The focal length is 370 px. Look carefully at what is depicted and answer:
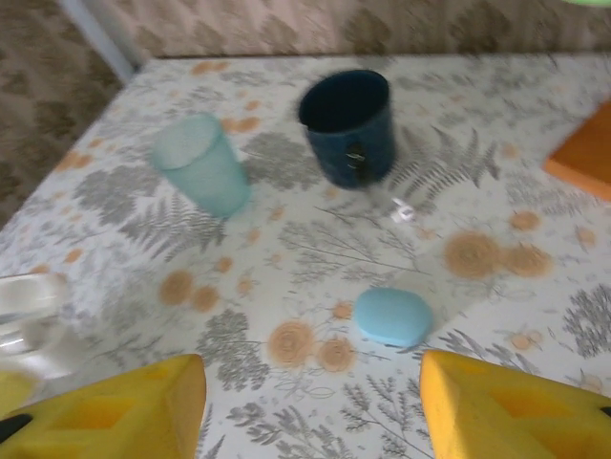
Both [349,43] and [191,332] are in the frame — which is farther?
[349,43]

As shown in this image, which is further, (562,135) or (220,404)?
(562,135)

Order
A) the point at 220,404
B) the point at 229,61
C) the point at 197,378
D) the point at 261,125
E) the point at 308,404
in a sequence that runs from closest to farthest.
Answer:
the point at 197,378 < the point at 308,404 < the point at 220,404 < the point at 261,125 < the point at 229,61

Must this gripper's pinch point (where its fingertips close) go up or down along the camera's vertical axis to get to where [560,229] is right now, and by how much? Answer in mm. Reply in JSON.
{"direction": "up", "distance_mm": 36}

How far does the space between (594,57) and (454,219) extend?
0.252 meters

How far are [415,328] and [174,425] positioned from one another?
23.0 centimetres

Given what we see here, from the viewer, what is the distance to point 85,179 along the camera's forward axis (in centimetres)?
55.4

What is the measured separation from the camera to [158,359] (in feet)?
1.158

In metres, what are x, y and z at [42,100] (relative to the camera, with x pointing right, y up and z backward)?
(-0.459, 0.221, -0.636)

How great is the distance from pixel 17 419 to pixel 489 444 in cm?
7.9

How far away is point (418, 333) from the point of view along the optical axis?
0.898ft

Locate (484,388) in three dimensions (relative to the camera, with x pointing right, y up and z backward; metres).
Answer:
(0.033, -0.030, -0.070)

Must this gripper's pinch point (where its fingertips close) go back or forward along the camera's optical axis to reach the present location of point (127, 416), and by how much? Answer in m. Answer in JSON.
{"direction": "back", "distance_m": 0.029}

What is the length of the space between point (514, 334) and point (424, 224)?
0.119 meters

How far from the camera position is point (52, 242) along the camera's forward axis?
497mm

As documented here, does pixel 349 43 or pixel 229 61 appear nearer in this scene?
pixel 349 43

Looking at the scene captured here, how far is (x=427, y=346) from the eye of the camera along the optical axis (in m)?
0.290

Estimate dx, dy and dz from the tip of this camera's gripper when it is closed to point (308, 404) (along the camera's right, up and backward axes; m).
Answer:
(-0.001, -0.102, -0.199)

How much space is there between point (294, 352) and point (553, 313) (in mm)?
204

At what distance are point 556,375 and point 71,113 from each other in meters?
0.807

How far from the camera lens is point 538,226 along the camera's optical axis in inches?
12.40

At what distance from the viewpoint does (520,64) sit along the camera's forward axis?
42.2 cm

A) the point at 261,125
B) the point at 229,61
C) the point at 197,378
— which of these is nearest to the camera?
the point at 197,378

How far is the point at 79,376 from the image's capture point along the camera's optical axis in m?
0.369

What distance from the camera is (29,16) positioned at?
23.54 inches

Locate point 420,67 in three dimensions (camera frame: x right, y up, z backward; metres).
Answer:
(0.142, 0.204, -0.468)

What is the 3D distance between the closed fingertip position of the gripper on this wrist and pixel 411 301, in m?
0.208
